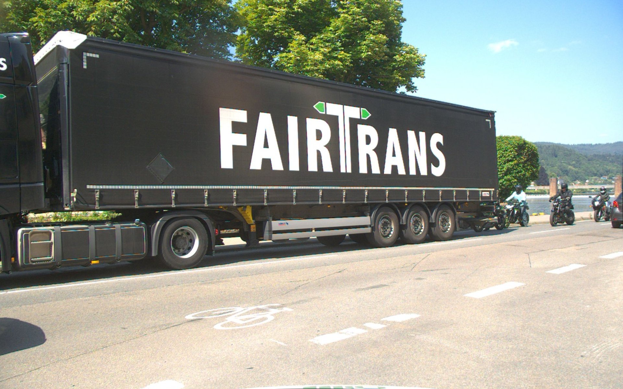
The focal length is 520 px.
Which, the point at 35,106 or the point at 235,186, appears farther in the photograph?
the point at 235,186

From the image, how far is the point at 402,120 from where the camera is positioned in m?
14.6

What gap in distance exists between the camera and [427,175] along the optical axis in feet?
49.5

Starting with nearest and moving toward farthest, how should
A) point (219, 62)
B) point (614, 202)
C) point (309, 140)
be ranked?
point (219, 62)
point (309, 140)
point (614, 202)

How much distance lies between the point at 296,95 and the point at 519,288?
6.46 metres

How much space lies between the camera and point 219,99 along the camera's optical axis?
420 inches

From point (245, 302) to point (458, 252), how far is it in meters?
6.46

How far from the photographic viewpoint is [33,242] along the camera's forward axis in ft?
28.0

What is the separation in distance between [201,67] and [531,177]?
24231mm

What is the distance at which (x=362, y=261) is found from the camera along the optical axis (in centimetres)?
1081

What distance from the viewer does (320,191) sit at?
12.2 meters

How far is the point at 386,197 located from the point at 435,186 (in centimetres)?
209

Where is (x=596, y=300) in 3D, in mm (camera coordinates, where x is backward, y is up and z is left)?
(-7129, -1418, -3803)

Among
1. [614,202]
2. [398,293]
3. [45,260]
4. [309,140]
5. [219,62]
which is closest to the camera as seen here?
[398,293]

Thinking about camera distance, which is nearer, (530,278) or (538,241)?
(530,278)

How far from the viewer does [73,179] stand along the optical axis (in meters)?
8.82

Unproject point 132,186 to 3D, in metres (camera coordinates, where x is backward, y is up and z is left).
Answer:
(-9.45, 0.08, 3.32)

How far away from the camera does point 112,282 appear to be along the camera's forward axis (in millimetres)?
8712

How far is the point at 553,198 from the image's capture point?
72.3 ft

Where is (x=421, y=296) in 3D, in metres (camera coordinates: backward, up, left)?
(-7.38, -1.41, -1.48)

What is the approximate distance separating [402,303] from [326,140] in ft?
20.5

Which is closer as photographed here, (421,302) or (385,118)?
(421,302)

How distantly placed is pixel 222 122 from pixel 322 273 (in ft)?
12.2
